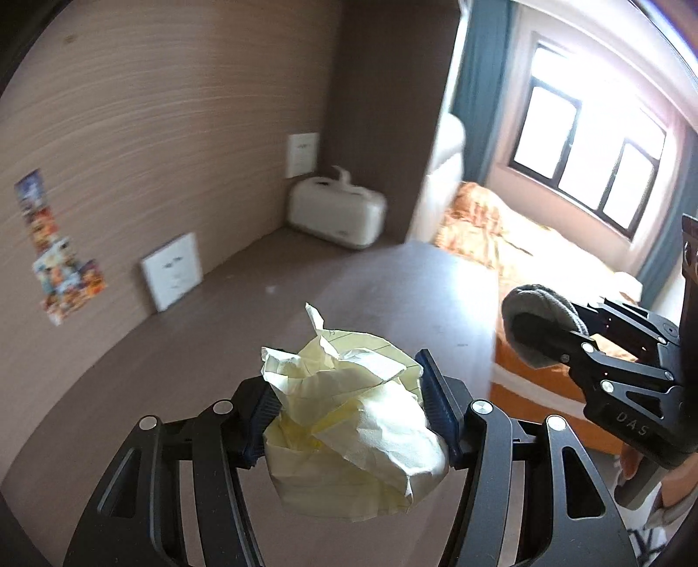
**Question:** Looking at this photo, what's the depth of point (389, 77)? Spell it out.
**Answer:** Thirty-six centimetres.

**Question:** Which one is closer to the lens, point (478, 264) or point (530, 150), in this image?
**Answer:** Point (478, 264).

**Question:** What is the distance between the camera and point (554, 199)? Spell it out.
**Answer:** One hundred seventy-eight centimetres.

**Question:** How far away from the viewer does point (389, 354) sit? Spell it out.
**Answer:** Ten centimetres.

**Question:** i need the depth for point (395, 451)
Spell it out.
**Answer:** Six centimetres.

**Question:** Is point (540, 428) out past 12 centimetres from the camera? Return a boolean.
**Answer:** False

**Question:** distance from point (389, 77) to point (530, 150)? Spell it out.
**Answer:** Two hundred thirty centimetres.

**Question:** What's the spatial distance between point (554, 199) and point (395, 451)? Spell it out.
**Answer:** Two hundred sixty-seven centimetres.

